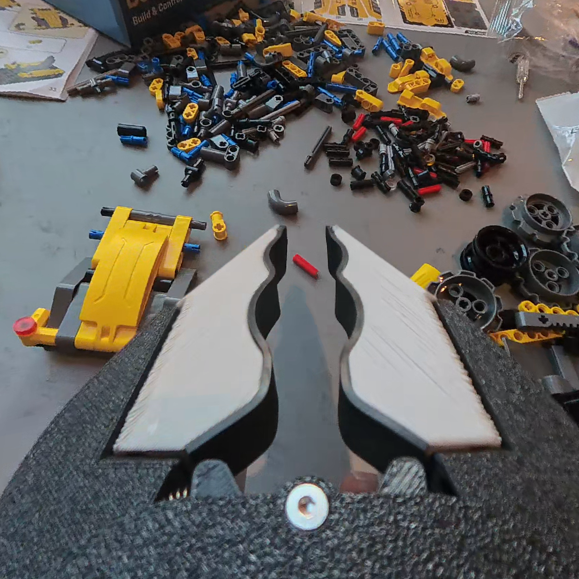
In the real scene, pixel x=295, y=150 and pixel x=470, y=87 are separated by 17.5 cm, point to point.
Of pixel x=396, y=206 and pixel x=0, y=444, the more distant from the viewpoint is pixel x=396, y=206.
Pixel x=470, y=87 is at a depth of 29.9 cm.
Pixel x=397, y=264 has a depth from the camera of 21.5 cm.
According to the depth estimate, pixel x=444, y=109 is 28.4 cm from the camera.
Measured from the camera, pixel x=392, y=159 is 24.7 cm away.
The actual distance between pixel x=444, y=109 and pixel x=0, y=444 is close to 34.1 cm.
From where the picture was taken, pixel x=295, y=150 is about 25.2 cm away.
